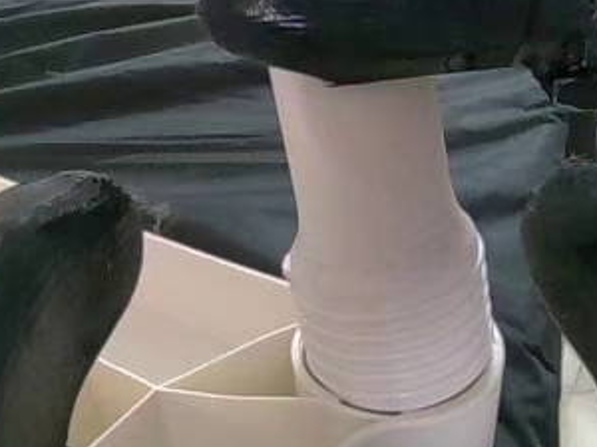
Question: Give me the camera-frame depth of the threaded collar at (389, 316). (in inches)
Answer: I'd say 7.8 in.

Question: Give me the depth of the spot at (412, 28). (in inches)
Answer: I'd say 5.5 in.

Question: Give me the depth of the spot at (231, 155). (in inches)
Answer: I'd say 16.1 in.

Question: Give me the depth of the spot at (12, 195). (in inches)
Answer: I'd say 3.4 in.

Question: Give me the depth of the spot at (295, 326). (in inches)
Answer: I'd say 9.0 in.

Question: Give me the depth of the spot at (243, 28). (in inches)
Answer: I'd say 5.7 in.

